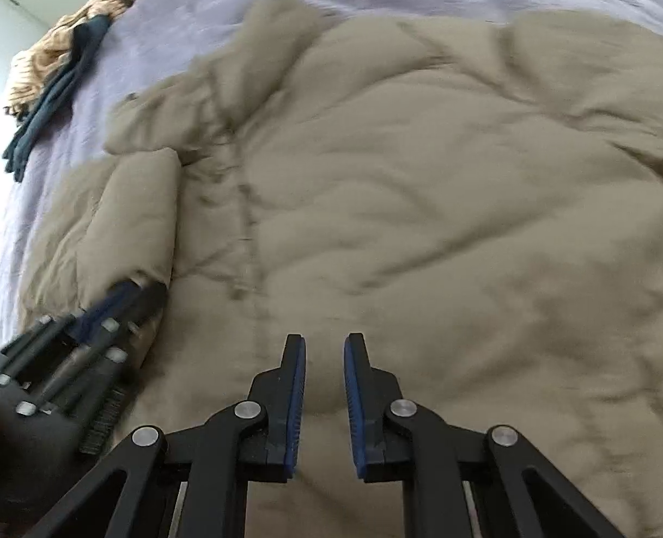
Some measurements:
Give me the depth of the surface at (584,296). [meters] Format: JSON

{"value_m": 0.12}

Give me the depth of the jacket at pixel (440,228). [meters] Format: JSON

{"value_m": 0.16}

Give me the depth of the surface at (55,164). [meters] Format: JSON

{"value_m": 0.47}

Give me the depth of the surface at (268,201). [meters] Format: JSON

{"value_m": 0.22}

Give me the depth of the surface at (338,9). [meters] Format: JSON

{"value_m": 0.28}

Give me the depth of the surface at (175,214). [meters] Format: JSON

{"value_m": 0.23}

